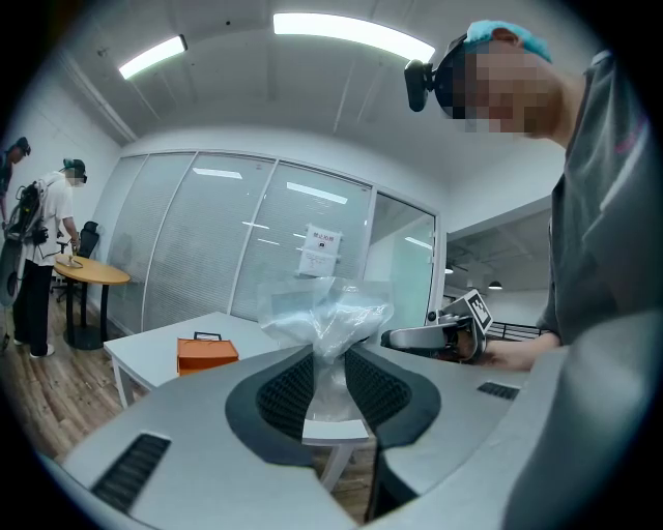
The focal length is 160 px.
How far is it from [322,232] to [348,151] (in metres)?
1.106

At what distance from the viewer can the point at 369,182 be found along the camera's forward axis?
1.605m

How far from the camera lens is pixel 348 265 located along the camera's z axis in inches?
57.74

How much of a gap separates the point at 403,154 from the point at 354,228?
1.386 meters

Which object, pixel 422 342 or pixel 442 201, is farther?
pixel 442 201

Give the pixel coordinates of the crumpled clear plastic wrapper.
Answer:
[327,313]

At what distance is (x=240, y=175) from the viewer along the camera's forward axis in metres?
1.403

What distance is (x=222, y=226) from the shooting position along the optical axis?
131.1 cm

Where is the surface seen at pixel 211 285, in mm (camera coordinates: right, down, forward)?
(-1098, 191, 1230)

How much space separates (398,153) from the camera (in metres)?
1.755

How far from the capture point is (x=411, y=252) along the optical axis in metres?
1.706

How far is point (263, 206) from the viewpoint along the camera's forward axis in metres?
1.400

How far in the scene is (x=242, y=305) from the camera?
1.263 meters

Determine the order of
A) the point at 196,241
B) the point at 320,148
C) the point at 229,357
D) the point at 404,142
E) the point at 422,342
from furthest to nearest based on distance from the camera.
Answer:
the point at 404,142 > the point at 320,148 > the point at 196,241 > the point at 229,357 > the point at 422,342

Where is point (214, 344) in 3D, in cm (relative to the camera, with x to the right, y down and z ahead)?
(-51.4, 35.3, 55.3)

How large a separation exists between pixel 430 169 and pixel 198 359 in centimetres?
293.7

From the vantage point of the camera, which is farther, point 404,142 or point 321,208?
point 404,142

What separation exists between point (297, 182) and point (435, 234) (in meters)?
1.751
